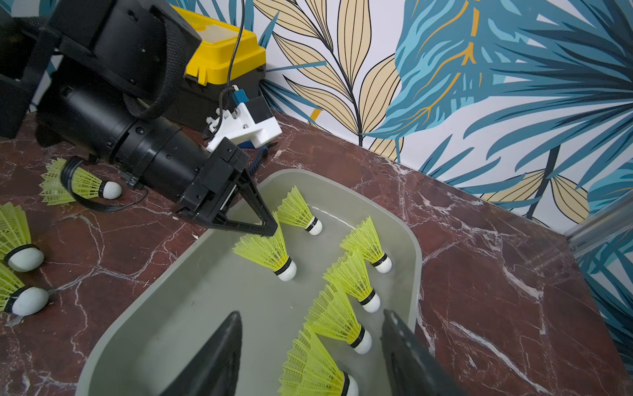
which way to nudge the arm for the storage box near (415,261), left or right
right
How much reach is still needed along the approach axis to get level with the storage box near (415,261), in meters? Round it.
0.17 m
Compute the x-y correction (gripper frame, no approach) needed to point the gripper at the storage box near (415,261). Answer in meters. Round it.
right by 0.14 m, down by 0.12 m
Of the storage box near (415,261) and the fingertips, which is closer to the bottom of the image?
the fingertips
